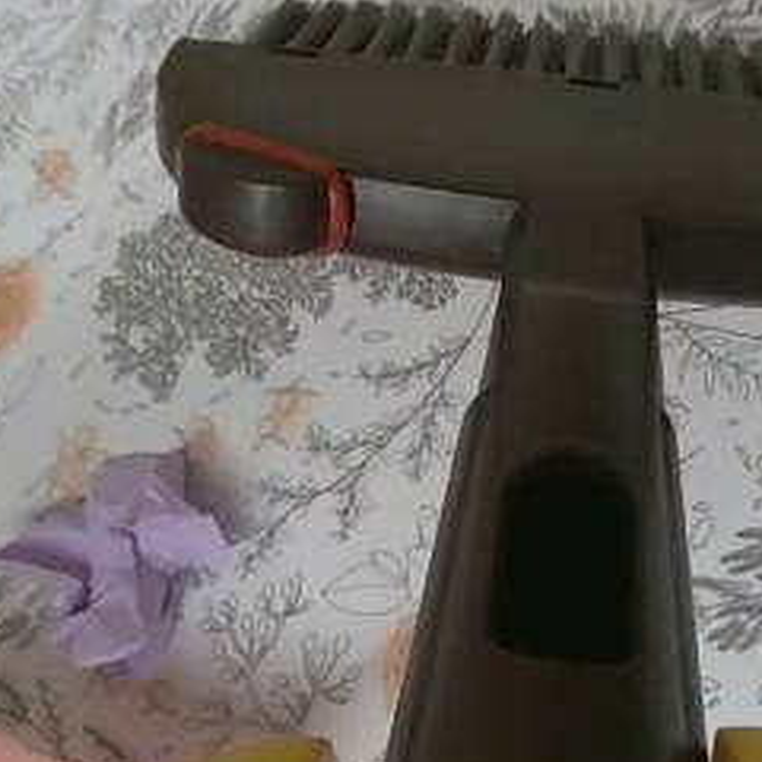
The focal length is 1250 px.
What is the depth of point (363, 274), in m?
0.363
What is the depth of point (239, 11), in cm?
40.6
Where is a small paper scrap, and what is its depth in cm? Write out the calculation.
Position in the image: (125, 547)
Edges: (79, 502), (175, 628)
Size in pixels = √((175 − 79)² + (628 − 502)²) = 158 px
Physical size ≈ 4.8 cm
Depth = focal length × physical size ÷ size in pixels = 1250 × 4.8 ÷ 158 = 38.0 cm
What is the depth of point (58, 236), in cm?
40.9
